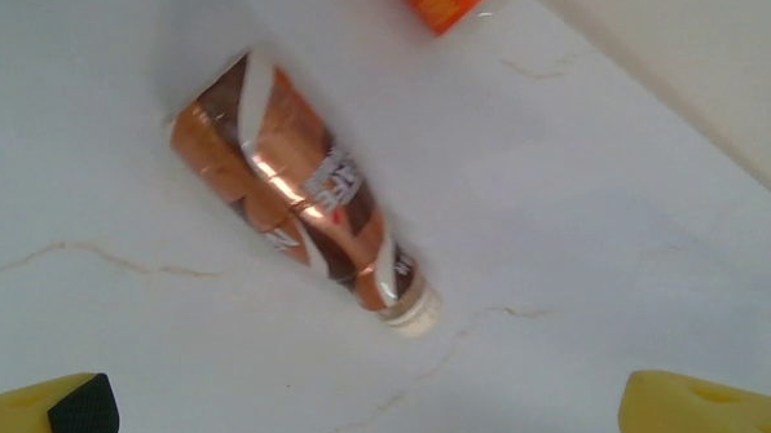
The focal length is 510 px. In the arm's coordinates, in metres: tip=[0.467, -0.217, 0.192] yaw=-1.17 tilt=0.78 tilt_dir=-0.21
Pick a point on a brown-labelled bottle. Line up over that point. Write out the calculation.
Brown-labelled bottle: at (296, 200)
Going straight down, the gripper lands at: (188, 337)
Error right in the image ≈ 0.031 m
Error up in the image ≈ 0.058 m
Image right, in the arm's axes = (cos(yaw), sin(yaw)) = (cos(-1.17), sin(-1.17)) = (0.390, -0.921)
Image up, in the arm's axes = (-sin(yaw), cos(yaw)) = (0.921, 0.390)
Move = error right × image right + error up × image up = 0.031 × (0.390, -0.921) + 0.058 × (0.921, 0.390) = (0.066, -0.006) m
New position = tip + move = (0.467, -0.217) + (0.066, -0.006) = (0.533, -0.223) m
Distance to move = √(0.066² + (-0.006)²) = 0.066 m
Lined up before moving (within 0.02 m)? 0.066 ≥ 0.02, so no
